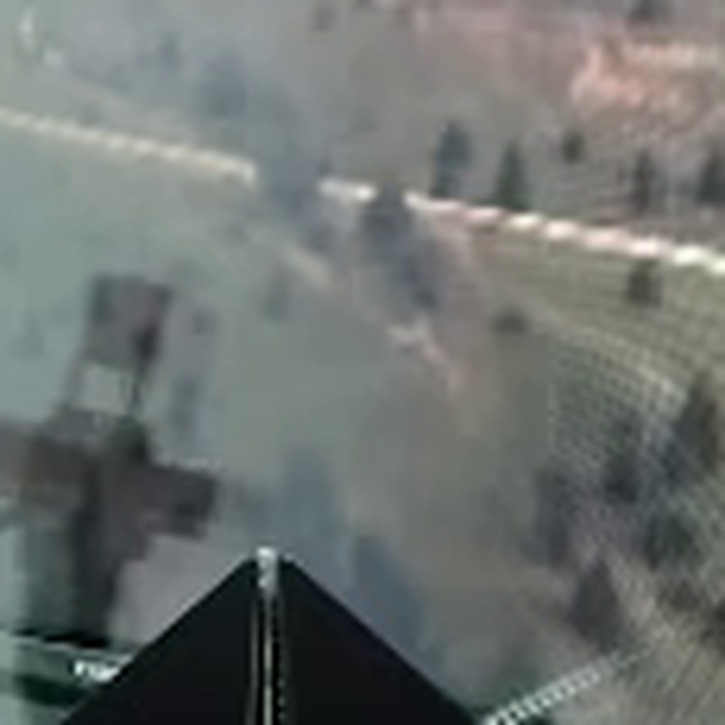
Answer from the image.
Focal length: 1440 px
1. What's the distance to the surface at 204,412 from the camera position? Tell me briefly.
The range from the camera to the surface at 204,412 is 42.7 cm.
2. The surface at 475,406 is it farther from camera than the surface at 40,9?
nope
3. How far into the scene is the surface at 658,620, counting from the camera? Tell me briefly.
Along the camera's viewing axis, the surface at 658,620 is 35.8 cm out.
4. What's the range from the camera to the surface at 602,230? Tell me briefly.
The surface at 602,230 has a depth from the camera of 36.4 cm.
